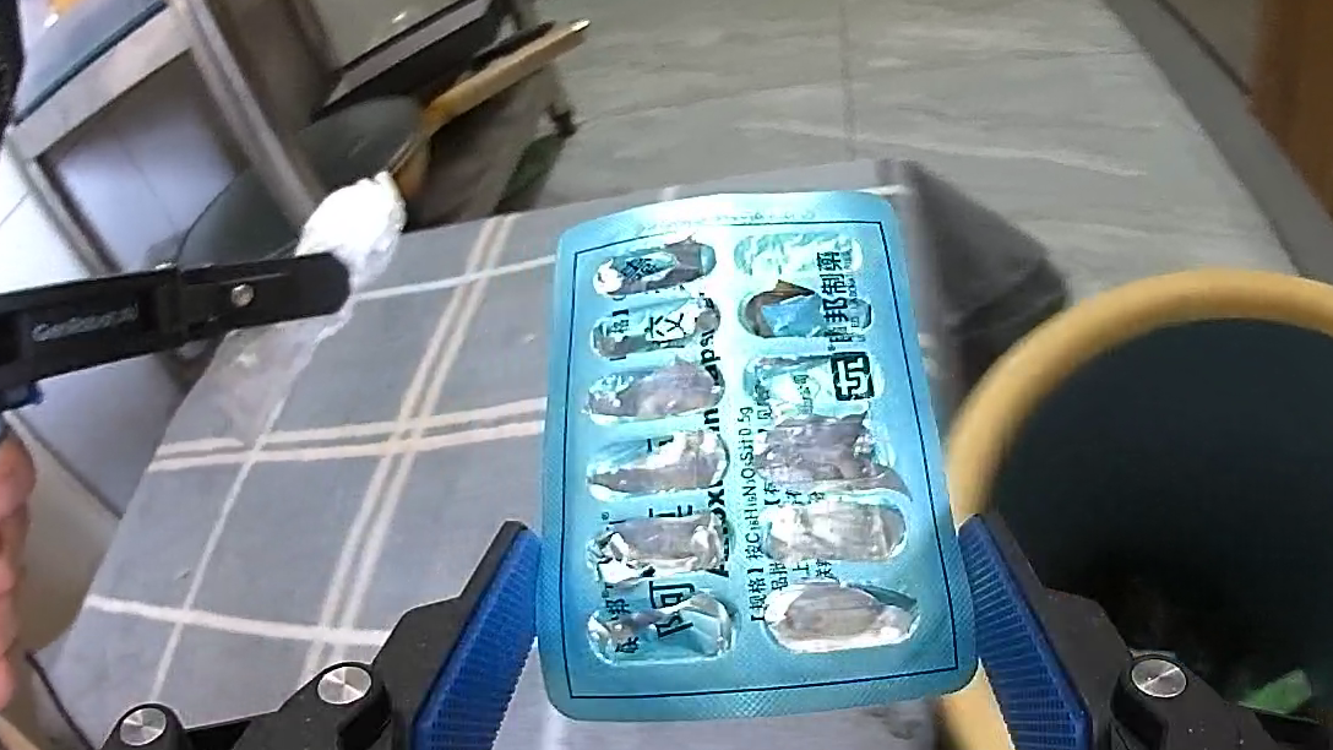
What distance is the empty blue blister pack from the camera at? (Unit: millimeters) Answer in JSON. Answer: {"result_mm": 120}
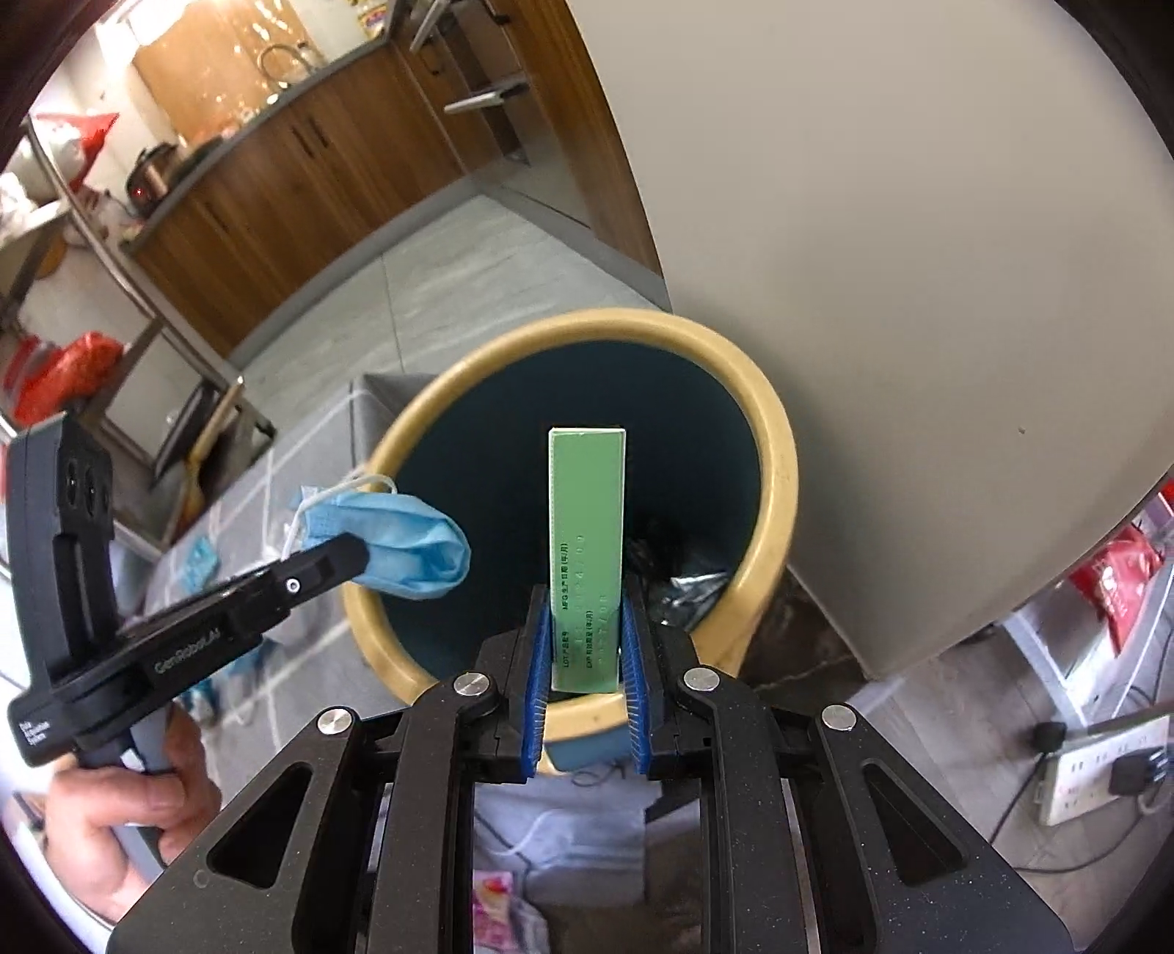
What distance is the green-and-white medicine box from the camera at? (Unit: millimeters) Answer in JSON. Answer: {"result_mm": 108}
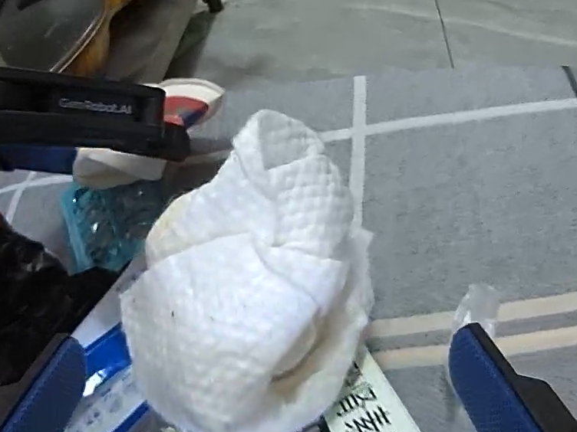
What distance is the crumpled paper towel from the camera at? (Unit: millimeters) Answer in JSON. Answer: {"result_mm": 115}
